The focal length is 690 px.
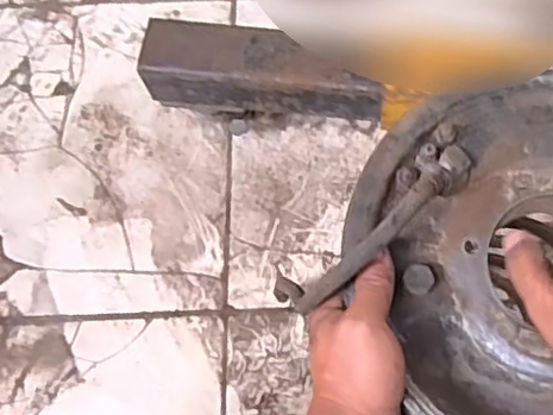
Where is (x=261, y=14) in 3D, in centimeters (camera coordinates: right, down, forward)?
(-1.6, -24.5, 90.2)

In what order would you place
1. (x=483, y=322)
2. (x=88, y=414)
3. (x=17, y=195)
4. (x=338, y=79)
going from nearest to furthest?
(x=483, y=322)
(x=338, y=79)
(x=88, y=414)
(x=17, y=195)

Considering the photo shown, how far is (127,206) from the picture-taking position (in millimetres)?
819

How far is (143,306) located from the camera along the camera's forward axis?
77.8cm

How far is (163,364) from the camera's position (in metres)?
0.751

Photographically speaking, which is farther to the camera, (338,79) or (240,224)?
(240,224)

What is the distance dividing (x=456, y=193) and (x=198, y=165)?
43.2 cm

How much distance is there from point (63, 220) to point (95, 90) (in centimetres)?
16.7

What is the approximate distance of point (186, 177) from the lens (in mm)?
820

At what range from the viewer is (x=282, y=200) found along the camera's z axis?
794 mm

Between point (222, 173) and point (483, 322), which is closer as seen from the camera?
point (483, 322)

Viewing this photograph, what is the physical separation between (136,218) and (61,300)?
0.118 m

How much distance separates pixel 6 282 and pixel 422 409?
21.97 inches

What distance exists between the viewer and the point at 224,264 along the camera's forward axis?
2.552 feet

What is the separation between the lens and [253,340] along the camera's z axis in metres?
0.746

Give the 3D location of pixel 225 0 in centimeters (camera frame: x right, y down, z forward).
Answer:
(-6.1, -26.0, 90.1)

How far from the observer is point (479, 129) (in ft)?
1.493

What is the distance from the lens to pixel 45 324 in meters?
0.784

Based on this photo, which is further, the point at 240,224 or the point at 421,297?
the point at 240,224

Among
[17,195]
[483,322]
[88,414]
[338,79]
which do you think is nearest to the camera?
[483,322]

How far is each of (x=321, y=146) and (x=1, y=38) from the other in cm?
42.6

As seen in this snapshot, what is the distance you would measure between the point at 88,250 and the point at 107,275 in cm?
3.7

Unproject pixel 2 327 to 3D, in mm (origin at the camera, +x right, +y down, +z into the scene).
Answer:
(-289, 130, 788)
